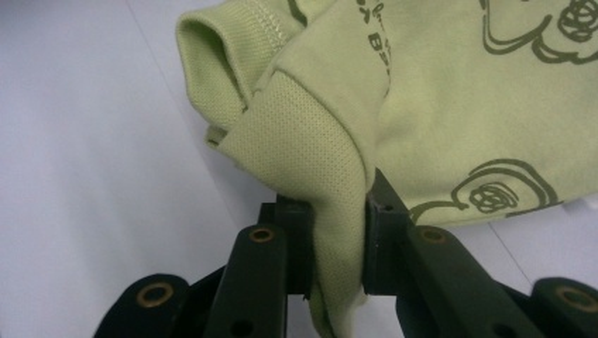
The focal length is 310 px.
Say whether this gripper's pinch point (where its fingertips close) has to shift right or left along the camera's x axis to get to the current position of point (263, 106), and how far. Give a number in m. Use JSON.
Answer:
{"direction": "left", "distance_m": 0.018}

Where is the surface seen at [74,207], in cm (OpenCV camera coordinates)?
(-10.2, 1.8, 13.8)

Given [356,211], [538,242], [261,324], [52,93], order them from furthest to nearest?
[52,93] → [538,242] → [356,211] → [261,324]

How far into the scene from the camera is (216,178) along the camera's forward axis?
5.40 inches

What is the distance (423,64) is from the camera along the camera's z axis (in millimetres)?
94

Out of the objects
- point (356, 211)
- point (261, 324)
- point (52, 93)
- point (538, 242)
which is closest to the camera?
point (261, 324)

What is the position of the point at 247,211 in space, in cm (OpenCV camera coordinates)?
(-2.2, 1.9, 13.3)

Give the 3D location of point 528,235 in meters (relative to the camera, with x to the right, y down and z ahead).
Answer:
(0.094, 0.028, 0.125)

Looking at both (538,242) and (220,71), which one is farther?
(538,242)

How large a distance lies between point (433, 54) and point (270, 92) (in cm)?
5.5

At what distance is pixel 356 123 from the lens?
7.8 centimetres

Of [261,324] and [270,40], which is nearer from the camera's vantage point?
[261,324]

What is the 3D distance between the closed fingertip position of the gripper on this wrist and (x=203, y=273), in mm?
64

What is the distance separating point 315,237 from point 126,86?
0.125 m

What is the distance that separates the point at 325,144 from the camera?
75 millimetres

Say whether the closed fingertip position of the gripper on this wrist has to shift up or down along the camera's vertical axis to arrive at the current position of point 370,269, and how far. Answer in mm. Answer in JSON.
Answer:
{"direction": "down", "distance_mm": 20}

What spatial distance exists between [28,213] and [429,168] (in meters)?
0.170

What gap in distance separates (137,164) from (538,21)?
17.4 cm

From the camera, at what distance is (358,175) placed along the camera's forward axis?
3.12 inches

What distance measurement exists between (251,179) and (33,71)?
0.415 feet

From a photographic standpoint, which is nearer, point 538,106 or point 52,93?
point 538,106

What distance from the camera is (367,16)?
9.5 centimetres

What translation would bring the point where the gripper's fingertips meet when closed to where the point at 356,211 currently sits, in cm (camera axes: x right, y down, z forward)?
(0.6, 0.5, -3.3)

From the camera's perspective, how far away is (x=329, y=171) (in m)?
0.076

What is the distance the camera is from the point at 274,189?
3.26 inches

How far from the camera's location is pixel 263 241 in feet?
0.229
